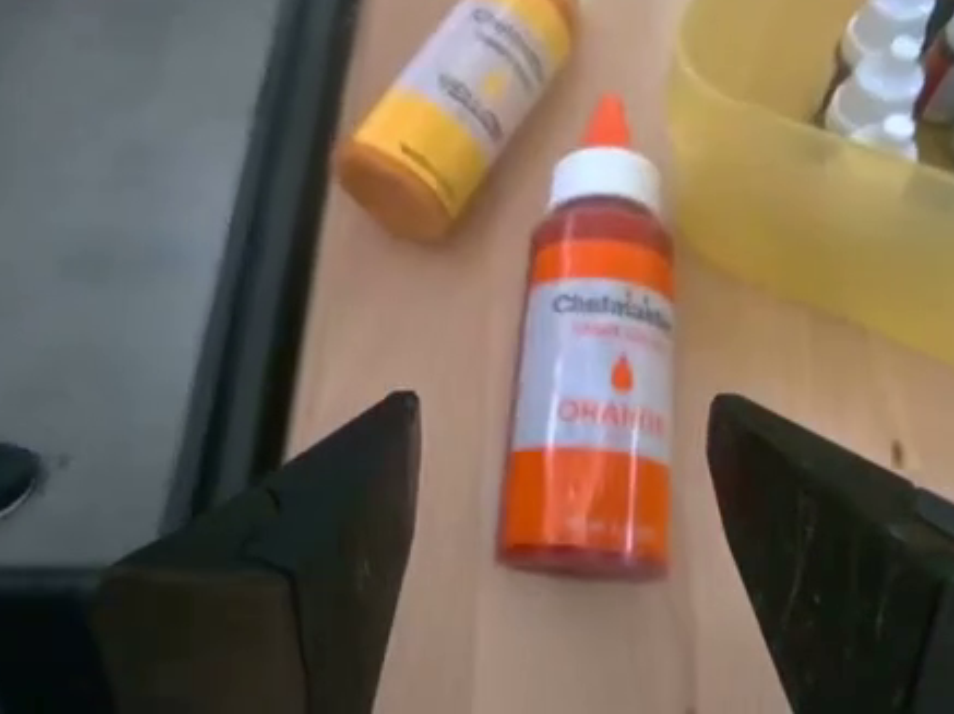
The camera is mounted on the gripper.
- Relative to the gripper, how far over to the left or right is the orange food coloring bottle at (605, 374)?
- It comes to 0.4 in to the right.
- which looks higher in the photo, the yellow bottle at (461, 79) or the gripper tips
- The yellow bottle at (461, 79) is higher in the photo.
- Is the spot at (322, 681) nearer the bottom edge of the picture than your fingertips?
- Yes.
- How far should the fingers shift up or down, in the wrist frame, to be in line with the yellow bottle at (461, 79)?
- The yellow bottle at (461, 79) is 1.9 in up.
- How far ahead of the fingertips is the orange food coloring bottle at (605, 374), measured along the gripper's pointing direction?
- The orange food coloring bottle at (605, 374): 1.2 in.
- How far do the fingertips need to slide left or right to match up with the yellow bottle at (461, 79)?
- Just about 0.9 in to the left.
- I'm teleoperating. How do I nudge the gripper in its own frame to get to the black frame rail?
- I'd say 2.9 in to the left, 1.4 in up and 5.1 in forward.
